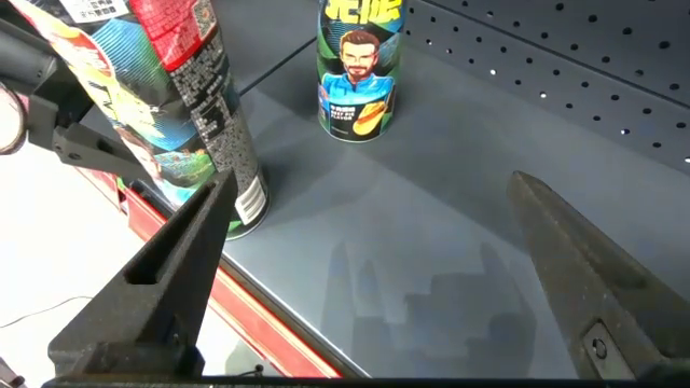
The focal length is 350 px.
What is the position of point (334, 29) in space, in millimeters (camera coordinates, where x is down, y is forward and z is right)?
(-106, 224, -5)

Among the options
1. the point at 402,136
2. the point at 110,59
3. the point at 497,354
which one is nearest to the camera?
the point at 110,59

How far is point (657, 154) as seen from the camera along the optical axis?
0.994 feet

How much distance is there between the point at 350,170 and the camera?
0.963 feet

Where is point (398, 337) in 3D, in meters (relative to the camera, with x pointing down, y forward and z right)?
(0.089, 0.224, 0.035)

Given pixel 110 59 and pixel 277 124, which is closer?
pixel 110 59

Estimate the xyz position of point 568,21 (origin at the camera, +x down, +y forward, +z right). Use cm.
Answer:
(-14.0, 27.9, 17.8)

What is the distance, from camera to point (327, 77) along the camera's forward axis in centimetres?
25.9

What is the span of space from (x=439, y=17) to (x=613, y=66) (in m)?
0.153

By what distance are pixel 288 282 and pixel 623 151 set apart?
0.309 metres

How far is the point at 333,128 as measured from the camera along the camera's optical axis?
11.88 inches

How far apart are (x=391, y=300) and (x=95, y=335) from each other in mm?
193

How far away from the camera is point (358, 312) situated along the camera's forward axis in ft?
0.763

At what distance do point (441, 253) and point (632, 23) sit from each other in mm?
217

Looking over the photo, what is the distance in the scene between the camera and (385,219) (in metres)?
0.270

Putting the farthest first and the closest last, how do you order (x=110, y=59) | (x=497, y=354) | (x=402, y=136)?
(x=402, y=136), (x=497, y=354), (x=110, y=59)

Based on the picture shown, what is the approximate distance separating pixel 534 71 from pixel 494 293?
0.686 feet

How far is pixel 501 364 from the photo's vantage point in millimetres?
217

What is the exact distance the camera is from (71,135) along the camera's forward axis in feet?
0.822

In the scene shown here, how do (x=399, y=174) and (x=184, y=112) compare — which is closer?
(x=184, y=112)

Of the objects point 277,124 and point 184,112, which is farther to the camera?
point 277,124

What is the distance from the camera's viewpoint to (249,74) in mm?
358

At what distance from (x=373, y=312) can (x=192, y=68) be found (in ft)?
0.575
